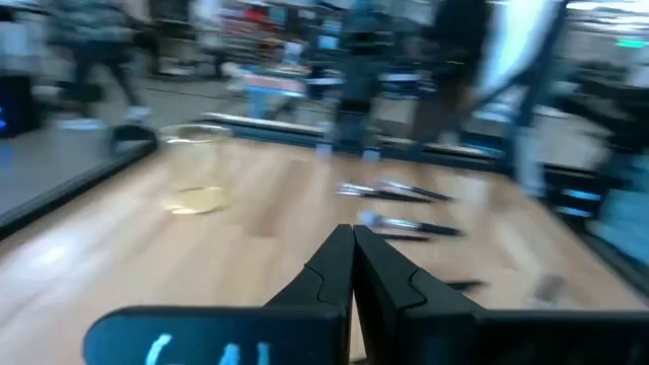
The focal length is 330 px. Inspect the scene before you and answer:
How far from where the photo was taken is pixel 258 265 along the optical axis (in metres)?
0.367

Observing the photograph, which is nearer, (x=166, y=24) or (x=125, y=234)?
(x=125, y=234)

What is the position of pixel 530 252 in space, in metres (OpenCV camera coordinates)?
(0.284, 0.094, 0.454)

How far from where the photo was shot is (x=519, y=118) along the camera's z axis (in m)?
0.714

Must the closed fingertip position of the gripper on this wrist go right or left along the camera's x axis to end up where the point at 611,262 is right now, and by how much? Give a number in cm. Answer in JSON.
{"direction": "right", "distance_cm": 38.5}

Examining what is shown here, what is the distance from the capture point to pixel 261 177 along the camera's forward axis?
0.579 meters

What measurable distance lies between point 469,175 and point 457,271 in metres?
0.368

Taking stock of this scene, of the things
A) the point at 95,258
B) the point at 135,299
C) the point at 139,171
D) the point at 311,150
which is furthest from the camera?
the point at 311,150

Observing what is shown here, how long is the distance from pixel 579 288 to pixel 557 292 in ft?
0.119

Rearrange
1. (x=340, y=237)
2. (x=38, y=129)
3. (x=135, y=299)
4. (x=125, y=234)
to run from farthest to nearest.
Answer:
(x=38, y=129) → (x=125, y=234) → (x=135, y=299) → (x=340, y=237)

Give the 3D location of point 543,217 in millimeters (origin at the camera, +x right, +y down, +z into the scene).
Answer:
(372, 54, 561)

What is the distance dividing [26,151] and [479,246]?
3012 mm

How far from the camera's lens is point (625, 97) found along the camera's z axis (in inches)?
27.90

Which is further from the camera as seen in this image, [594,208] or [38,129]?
[38,129]

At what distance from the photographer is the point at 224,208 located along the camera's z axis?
47.1 cm

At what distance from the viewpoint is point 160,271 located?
34.2 centimetres

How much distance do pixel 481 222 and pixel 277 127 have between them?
1.620ft

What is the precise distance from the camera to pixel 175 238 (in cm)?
39.3

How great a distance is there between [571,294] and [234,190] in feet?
1.553

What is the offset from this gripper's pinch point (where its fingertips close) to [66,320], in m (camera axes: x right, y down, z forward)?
(-0.231, 0.095, 0.165)

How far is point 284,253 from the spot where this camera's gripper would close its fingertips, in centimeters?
29.6

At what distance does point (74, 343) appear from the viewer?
0.258m

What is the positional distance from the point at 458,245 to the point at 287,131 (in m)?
0.482

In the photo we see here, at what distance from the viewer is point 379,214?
1.661ft

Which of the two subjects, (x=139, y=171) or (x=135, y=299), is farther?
(x=139, y=171)

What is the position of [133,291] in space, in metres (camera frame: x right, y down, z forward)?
(-0.185, 0.101, 0.312)

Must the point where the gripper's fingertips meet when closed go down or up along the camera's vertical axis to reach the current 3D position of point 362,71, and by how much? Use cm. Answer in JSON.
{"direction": "up", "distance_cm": 20.9}
